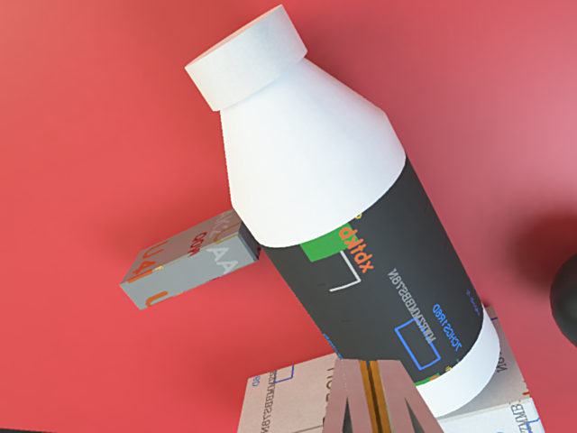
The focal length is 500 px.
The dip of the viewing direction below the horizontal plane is 61°.
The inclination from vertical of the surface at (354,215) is 71°.
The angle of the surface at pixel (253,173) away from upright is 54°.
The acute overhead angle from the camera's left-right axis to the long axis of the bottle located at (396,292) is 59°.
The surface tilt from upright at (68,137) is 90°.
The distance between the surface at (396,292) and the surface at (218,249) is 6 cm.
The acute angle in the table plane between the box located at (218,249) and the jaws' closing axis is 31°.
